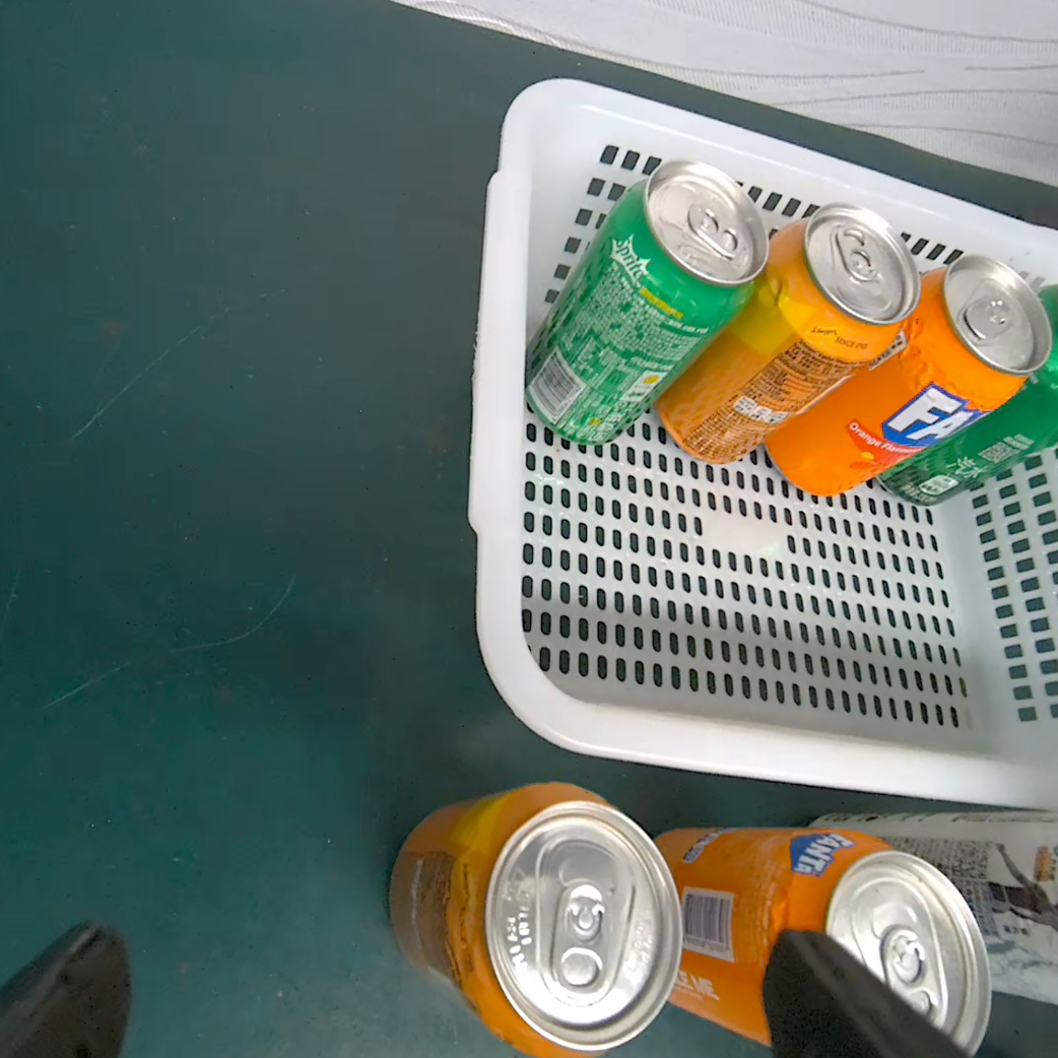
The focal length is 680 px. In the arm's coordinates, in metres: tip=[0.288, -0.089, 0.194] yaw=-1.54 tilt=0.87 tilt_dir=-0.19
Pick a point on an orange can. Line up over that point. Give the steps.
Orange can: at (535, 913)
Spot straight below the gripper: (330, 904)
Offset right in the picture ≈ 0.041 m
Offset up in the picture ≈ 0.002 m
Picture right, in the arm's axes = (cos(yaw), sin(yaw)) = (cos(-1.54), sin(-1.54)) = (0.031, -1.000)
Picture up, in the arm's axes = (-sin(yaw), cos(yaw)) = (1.000, 0.031)
Move = offset right · picture right + offset up · picture up = 0.041 · (0.031, -1.000) + 0.002 · (1.000, 0.031) = (0.003, -0.041) m
Target = tip + move = (0.288, -0.089) + (0.003, -0.041) = (0.291, -0.130) m
Distance to move = √(0.003² + (-0.041)²) = 0.041 m
Lined up already (within 0.02 m)? 0.041 ≥ 0.02, so no
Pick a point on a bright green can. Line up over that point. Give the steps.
Bright green can: at (677, 253)
Spot straight below the gripper: (330, 904)
Offset right in the picture ≈ 0.104 m
Offset up in the picture ≈ 0.209 m
Picture right, in the arm's axes = (cos(yaw), sin(yaw)) = (cos(-1.54), sin(-1.54)) = (0.031, -1.000)
Picture up, in the arm's axes = (-sin(yaw), cos(yaw)) = (1.000, 0.031)
Move = offset right · picture right + offset up · picture up = 0.104 · (0.031, -1.000) + 0.209 · (1.000, 0.031) = (0.212, -0.098) m
Target = tip + move = (0.288, -0.089) + (0.212, -0.098) = (0.500, -0.187) m
Distance to move = √(0.212² + (-0.098)²) = 0.234 m
Lined up already (within 0.02 m)? 0.234 ≥ 0.02, so no
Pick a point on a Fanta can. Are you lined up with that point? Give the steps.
Fanta can: at (766, 883)
Spot straight below the gripper: (330, 904)
Offset right in the picture ≈ 0.123 m
Offset up in the picture ≈ 0.006 m
Picture right, in the arm's axes = (cos(yaw), sin(yaw)) = (cos(-1.54), sin(-1.54)) = (0.031, -1.000)
Picture up, in the arm's axes = (-sin(yaw), cos(yaw)) = (1.000, 0.031)
Move = offset right · picture right + offset up · picture up = 0.123 · (0.031, -1.000) + 0.006 · (1.000, 0.031) = (0.010, -0.123) m
Target = tip + move = (0.288, -0.089) + (0.010, -0.123) = (0.298, -0.212) m
Distance to move = √(0.010² + (-0.123)²) = 0.123 m
Lined up (within 0.02 m)? 0.123 ≥ 0.02, so no
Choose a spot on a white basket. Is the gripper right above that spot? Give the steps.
White basket: at (1022, 642)
Spot straight below the gripper: (330, 904)
Offset right in the picture ≈ 0.343 m
Offset up in the picture ≈ 0.110 m
Picture right, in the arm's axes = (cos(yaw), sin(yaw)) = (cos(-1.54), sin(-1.54)) = (0.031, -1.000)
Picture up, in the arm's axes = (-sin(yaw), cos(yaw)) = (1.000, 0.031)
Move = offset right · picture right + offset up · picture up = 0.343 · (0.031, -1.000) + 0.110 · (1.000, 0.031) = (0.121, -0.340) m
Target = tip + move = (0.288, -0.089) + (0.121, -0.340) = (0.409, -0.429) m
Distance to move = √(0.121² + (-0.340)²) = 0.361 m
Lined up (within 0.02 m)? 0.361 ≥ 0.02, so no
